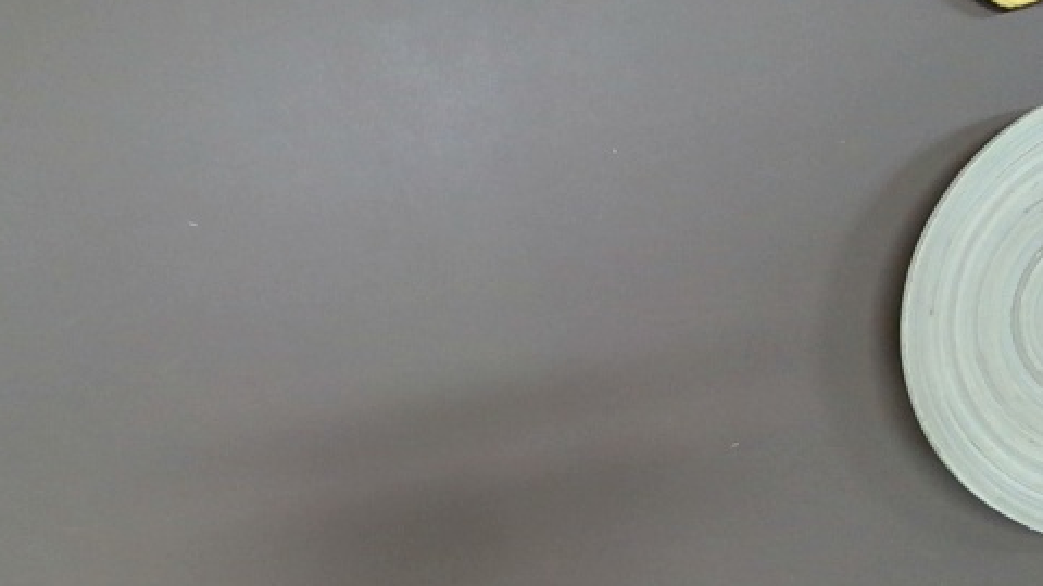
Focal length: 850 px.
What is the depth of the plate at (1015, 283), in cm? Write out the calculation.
Real size ≈ 25.4 cm
Edge pixels: (1012, 126), (1012, 517)
Apparent size = 517 - 126 = 391 px
Depth = focal length × real size / apparent size = 850 × 25.4 / 391 = 55.2 cm
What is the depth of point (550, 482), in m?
0.57
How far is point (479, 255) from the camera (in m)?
0.55
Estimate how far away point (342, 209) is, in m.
0.55
